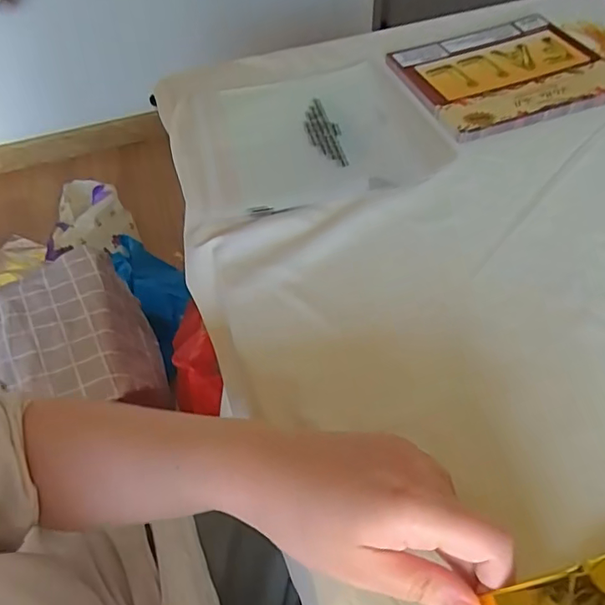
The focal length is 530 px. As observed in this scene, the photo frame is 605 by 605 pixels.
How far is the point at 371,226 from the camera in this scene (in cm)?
44.6

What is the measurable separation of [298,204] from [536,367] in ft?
0.765

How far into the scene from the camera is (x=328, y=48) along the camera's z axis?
0.645 m

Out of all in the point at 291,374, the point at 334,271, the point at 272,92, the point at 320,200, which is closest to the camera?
the point at 291,374

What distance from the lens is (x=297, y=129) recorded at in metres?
0.537

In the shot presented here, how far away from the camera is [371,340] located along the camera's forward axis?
0.373 meters

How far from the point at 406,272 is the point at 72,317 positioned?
614 mm

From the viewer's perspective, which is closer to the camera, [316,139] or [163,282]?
[316,139]

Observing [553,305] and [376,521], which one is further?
[553,305]

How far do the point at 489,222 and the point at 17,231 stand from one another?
5.148 ft

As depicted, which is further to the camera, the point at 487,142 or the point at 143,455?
the point at 487,142

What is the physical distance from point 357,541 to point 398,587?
0.096 ft

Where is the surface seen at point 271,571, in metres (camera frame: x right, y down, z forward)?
(-0.031, 0.265, 0.505)

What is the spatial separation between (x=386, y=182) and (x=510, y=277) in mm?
142

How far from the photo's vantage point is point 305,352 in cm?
38.3

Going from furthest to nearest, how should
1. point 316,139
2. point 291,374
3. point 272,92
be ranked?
1. point 272,92
2. point 316,139
3. point 291,374

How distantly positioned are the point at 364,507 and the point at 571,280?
0.862 ft

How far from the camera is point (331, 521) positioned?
240 mm

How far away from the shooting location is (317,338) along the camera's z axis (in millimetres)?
387

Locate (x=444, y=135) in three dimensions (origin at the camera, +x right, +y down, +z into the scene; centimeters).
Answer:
(13.5, -15.8, 51.2)

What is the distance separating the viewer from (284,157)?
1.694 ft

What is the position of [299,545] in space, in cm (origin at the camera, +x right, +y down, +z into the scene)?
(-0.1, 11.8, 25.1)

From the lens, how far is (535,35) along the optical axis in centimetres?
61.5
